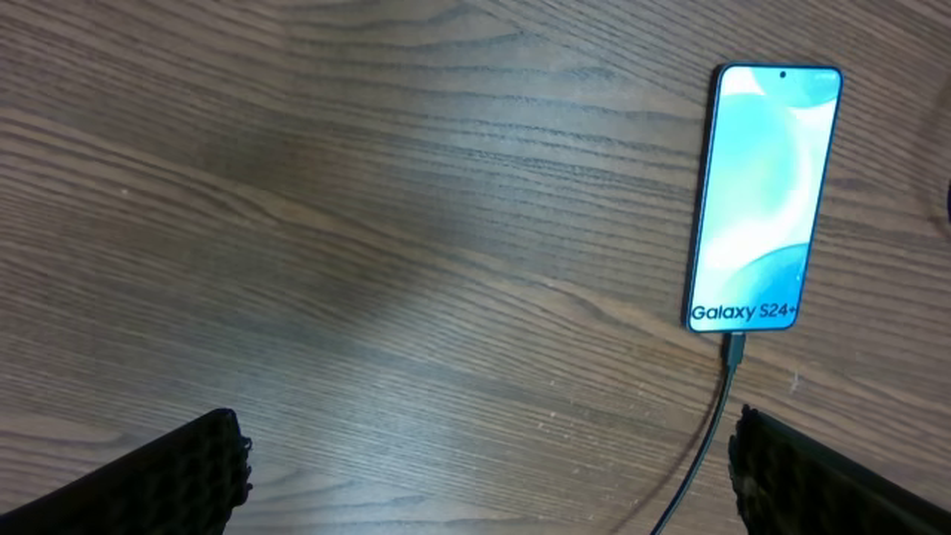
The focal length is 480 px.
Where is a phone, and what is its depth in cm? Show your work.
Location: (770, 127)
Endpoints: (742, 330), (781, 65)
Apparent size = sqrt((781 - 742)^2 + (330 - 65)^2) = 268 px
Actual size: about 15.6 cm
Distance = focal length * actual size / apparent size = 480 * 15.6 / 268 = 27.9 cm
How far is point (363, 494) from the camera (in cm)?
30.9
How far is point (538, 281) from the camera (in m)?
0.287
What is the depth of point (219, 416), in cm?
8.8
